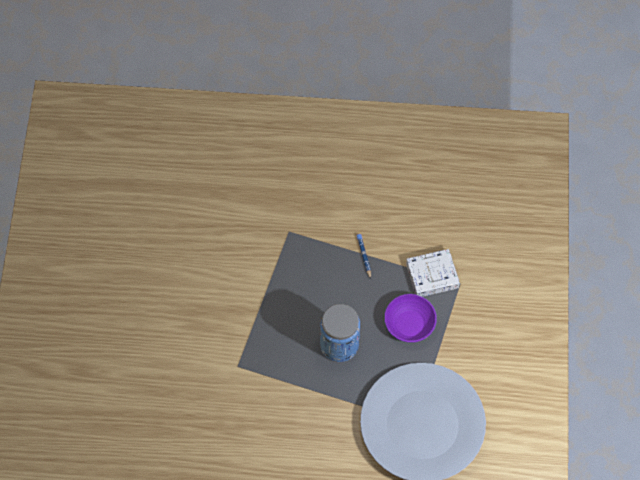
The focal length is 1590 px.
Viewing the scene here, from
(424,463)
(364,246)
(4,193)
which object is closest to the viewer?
(424,463)

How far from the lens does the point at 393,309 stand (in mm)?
3275

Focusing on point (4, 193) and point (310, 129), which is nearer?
point (310, 129)

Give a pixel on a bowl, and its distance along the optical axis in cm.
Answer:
(410, 318), 328.0 cm

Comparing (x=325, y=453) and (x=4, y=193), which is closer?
(x=325, y=453)

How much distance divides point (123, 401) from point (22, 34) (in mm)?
1453

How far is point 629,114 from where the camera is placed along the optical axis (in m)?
4.19

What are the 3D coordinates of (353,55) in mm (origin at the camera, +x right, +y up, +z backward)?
(90, 495, -4263)

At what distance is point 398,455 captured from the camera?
315.0 cm

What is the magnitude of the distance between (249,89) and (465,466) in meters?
1.46

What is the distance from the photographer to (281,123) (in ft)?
11.43

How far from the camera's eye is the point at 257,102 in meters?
3.51

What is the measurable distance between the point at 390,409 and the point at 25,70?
1.61 meters

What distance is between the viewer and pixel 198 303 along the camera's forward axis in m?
3.30

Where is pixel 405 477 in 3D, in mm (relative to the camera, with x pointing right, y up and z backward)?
(168, -465, -3114)

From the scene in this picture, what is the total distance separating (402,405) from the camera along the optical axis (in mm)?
3199

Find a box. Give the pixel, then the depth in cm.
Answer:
[432,273], 329.9 cm

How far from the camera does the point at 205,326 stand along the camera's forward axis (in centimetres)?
327.7

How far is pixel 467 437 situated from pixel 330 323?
14.04 inches
